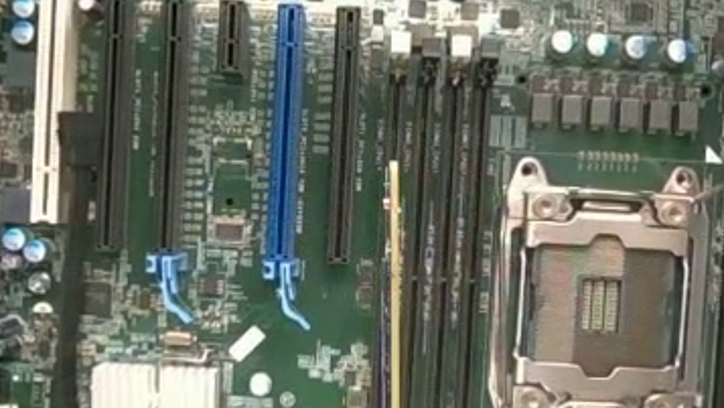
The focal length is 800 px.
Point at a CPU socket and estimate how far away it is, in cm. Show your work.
Position in the image: (599, 270)
Edges: (494, 300), (700, 309)
Span in pixels = sqrt((700 - 494)^2 + (309 - 300)^2) = 206 px
Physical span: about 7.5 cm
Distance = focal length * physical span / span in pixels = 800 * 7.5 / 206 = 29.1 cm
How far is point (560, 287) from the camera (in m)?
0.287
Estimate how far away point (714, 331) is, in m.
0.290
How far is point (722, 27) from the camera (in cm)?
28.5
